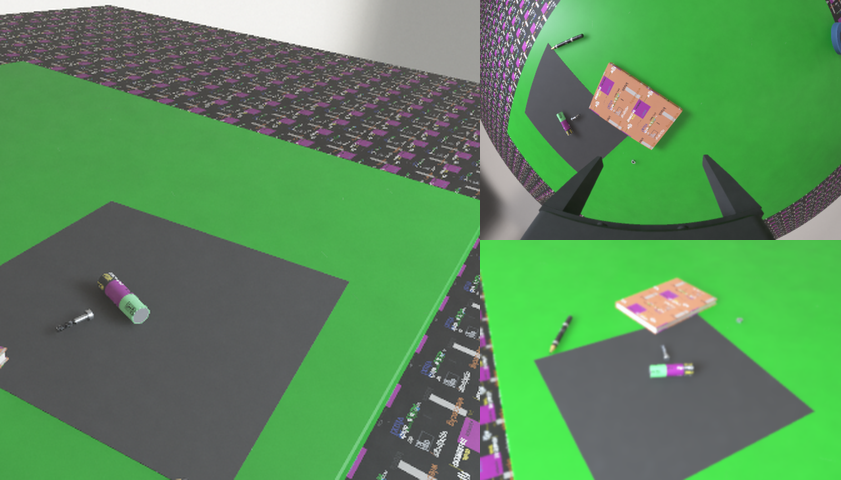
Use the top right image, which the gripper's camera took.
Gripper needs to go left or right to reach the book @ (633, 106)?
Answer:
left
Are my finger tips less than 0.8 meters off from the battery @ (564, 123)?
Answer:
Yes.
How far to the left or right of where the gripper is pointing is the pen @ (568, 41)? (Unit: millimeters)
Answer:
197 to the left
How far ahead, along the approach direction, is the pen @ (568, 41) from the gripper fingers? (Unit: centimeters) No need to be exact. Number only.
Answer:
18
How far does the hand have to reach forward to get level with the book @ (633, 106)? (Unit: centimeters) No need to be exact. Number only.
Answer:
18
